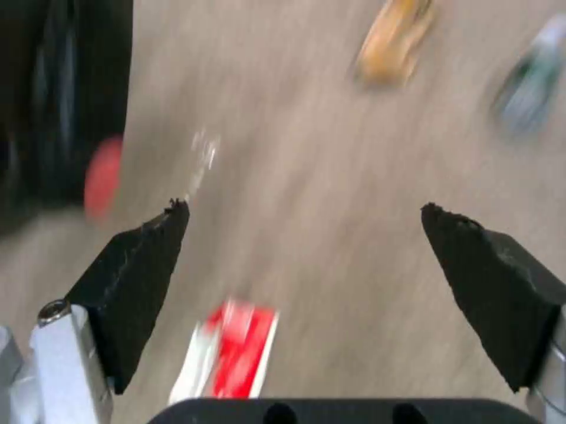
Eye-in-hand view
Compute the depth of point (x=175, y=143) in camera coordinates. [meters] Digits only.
0.447
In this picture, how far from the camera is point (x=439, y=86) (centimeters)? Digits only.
47.3
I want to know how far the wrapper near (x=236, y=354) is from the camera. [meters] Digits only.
0.348
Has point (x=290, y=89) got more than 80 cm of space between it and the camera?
No.
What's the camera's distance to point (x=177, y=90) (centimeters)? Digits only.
47.6
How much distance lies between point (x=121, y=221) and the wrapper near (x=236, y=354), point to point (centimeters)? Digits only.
22.4
